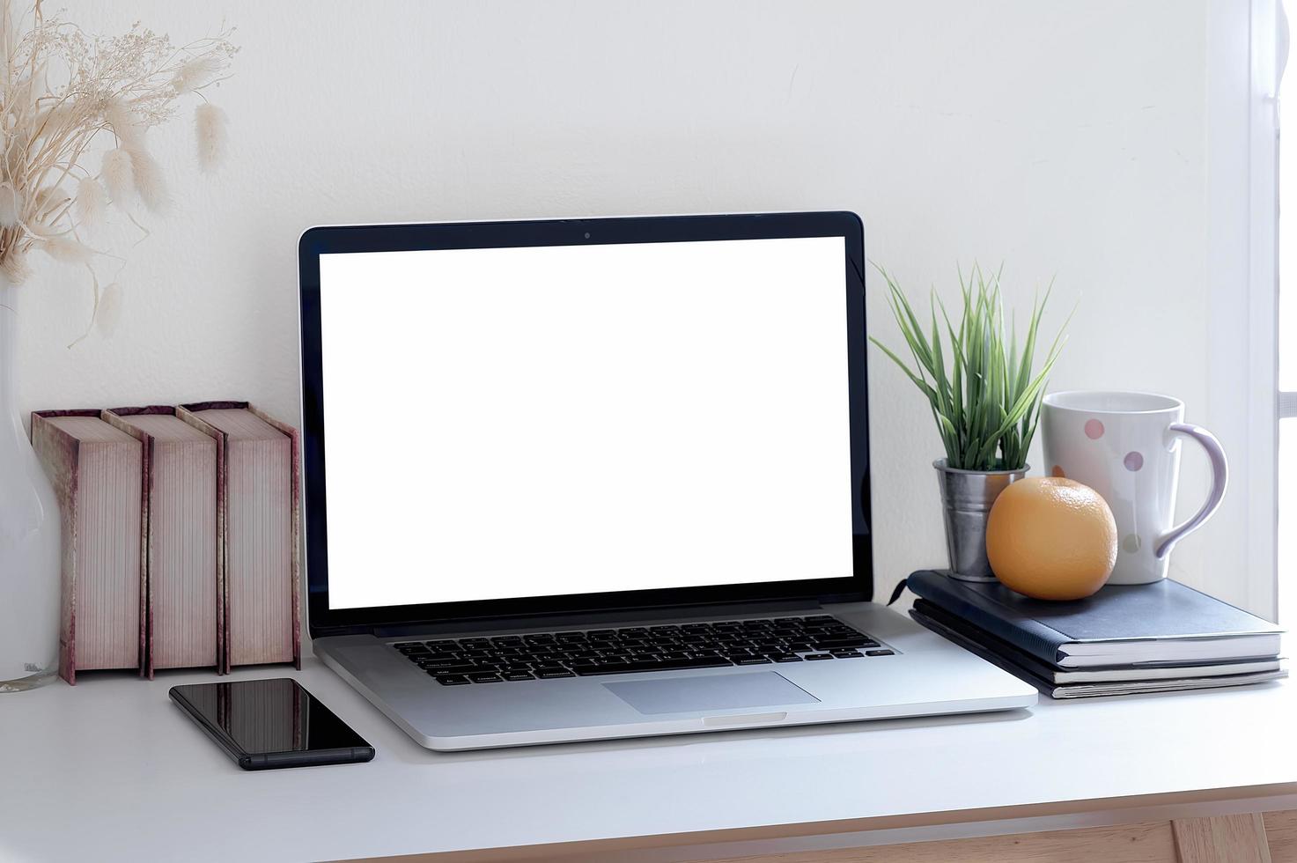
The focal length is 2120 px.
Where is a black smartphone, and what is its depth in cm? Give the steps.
Pixel: (271, 725)
Edge pixels: (170, 693), (372, 753)
Span in pixels = √((372 - 170)² + (753 - 693)²) = 211 px
Real span ≈ 11.0 cm
Distance from the camera = focal length · real span / span in pixels = 2120 · 11.0 / 211 = 110.5 cm
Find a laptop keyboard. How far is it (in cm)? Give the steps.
Pixel: (641, 649)
Edge pixels: (392, 645), (882, 645)
Span in pixels = 882 - 392 = 490 px
Real span ≈ 28.0 cm
Distance from the camera = focal length · real span / span in pixels = 2120 · 28.0 / 490 = 121.1 cm
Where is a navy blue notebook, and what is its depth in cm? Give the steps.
Pixel: (1107, 622)
Edge pixels: (910, 588), (1278, 640)
Span in pixels = √((1278 - 910)² + (640 - 588)²) = 372 px
Real span ≈ 21.1 cm
Distance from the camera = focal length · real span / span in pixels = 2120 · 21.1 / 372 = 120.2 cm
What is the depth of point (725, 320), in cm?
128.7
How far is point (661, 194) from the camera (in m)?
1.368
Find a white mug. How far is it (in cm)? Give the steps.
Pixel: (1130, 468)
Edge pixels: (1078, 391), (1175, 542)
Span in pixels = √((1175 - 1078)² + (542 - 391)²) = 179 px
Real span ≈ 11.0 cm
Distance from the camera = focal length · real span / span in pixels = 2120 · 11.0 / 179 = 130.3 cm
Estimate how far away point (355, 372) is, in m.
1.235
